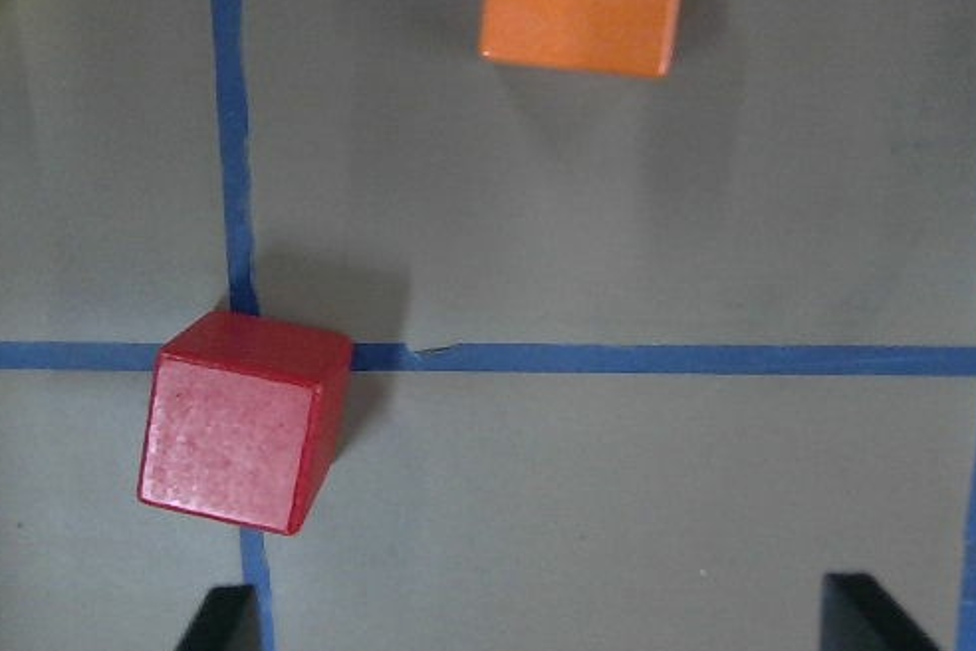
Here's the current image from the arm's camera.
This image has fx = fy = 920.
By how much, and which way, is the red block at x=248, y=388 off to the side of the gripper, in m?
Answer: Should be 0.073 m left.
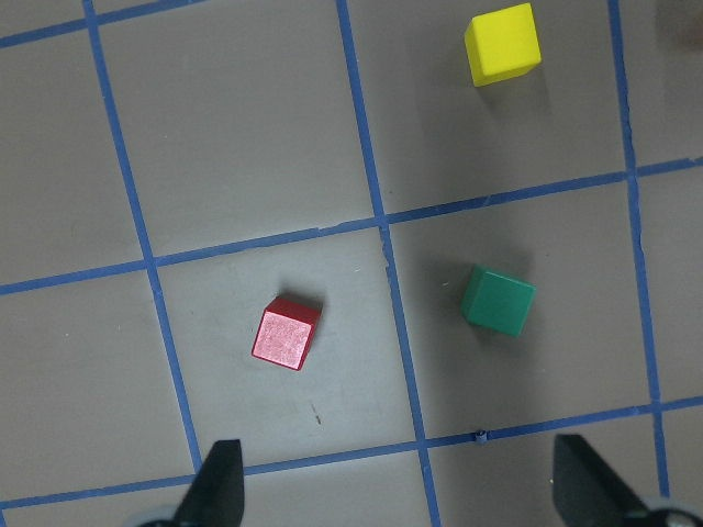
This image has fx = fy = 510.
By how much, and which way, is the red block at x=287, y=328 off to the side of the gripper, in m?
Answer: Should be 0.076 m left.
